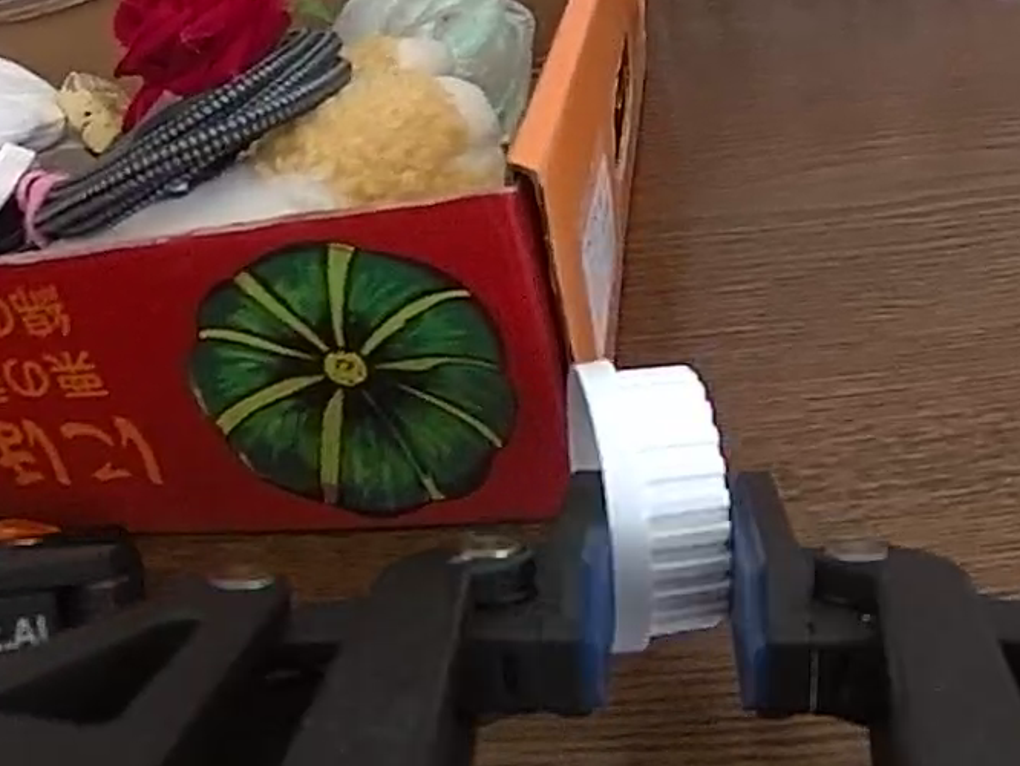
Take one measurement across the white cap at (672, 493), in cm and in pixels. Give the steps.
Physical span ≈ 1.4 cm
Edges: (607, 508), (726, 481)
Apparent span = √((726 - 607)² + (508 - 481)²) = 122 px
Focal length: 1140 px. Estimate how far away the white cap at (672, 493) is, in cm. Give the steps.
Depth = focal length × physical span / apparent span = 1140 × 1.4 / 122 = 13.1 cm
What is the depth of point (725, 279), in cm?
27.5
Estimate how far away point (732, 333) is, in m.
0.26
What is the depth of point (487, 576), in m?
0.10
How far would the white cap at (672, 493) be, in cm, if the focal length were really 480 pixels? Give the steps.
Depth = focal length × physical span / apparent span = 480 × 1.4 / 122 = 5.5 cm
